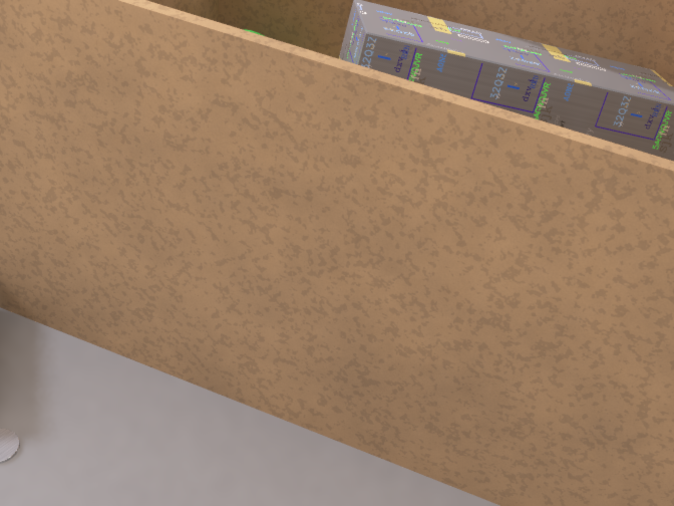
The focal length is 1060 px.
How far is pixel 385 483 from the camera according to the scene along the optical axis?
0.54m

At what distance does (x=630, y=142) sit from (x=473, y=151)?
0.22 meters

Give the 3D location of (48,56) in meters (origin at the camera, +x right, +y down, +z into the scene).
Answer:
(-0.128, -0.087, 0.474)

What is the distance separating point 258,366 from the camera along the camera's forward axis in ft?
1.79

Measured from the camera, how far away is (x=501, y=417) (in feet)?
1.62

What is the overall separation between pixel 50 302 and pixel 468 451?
0.791 ft

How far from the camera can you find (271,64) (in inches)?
16.78

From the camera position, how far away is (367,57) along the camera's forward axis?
1.845ft

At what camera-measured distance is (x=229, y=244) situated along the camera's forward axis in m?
0.50

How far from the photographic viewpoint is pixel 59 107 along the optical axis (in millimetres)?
491

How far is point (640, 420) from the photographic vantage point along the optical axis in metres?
0.46

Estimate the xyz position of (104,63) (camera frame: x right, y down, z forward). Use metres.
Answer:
(-0.100, -0.082, 0.463)

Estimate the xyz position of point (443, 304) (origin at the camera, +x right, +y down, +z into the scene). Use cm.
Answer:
(4.7, 2.3, 46.6)

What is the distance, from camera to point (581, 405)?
46.8cm

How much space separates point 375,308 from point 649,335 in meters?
0.12

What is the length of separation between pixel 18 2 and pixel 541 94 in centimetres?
27.5

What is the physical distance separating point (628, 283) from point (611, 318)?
0.068 ft
